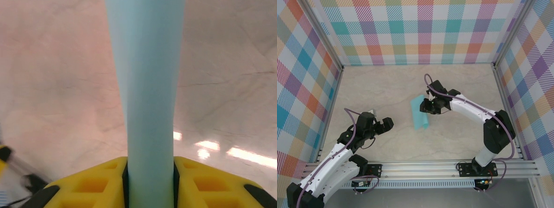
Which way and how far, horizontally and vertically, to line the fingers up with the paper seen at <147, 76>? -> left: 1 mm; up: 49 mm
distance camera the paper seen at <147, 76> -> 68 mm
